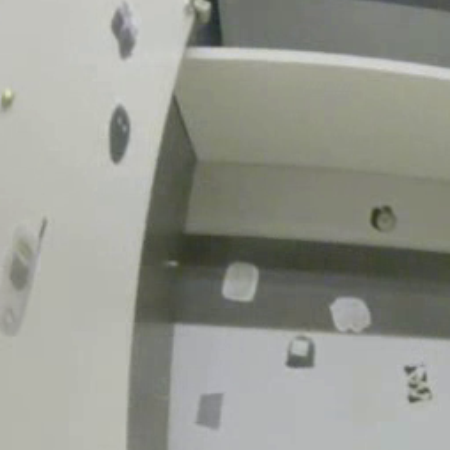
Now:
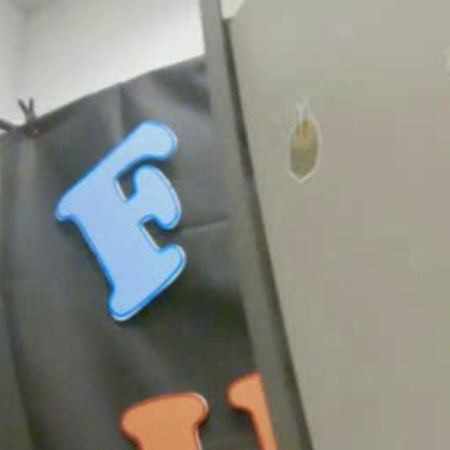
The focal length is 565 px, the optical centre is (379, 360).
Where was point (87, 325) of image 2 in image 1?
out of view
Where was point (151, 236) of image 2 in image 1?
hidden
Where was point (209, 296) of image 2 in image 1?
hidden
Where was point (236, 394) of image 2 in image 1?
hidden
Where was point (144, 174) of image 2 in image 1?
hidden
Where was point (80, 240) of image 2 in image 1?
out of view
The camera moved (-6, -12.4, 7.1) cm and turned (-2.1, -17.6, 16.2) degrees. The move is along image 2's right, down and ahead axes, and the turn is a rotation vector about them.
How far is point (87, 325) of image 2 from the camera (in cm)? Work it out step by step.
In image 1: out of view, so can't triangulate
Depth ~ 87.5 cm
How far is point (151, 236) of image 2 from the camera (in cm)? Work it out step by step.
In image 1: hidden, so can't triangulate
Depth ~ 87.3 cm
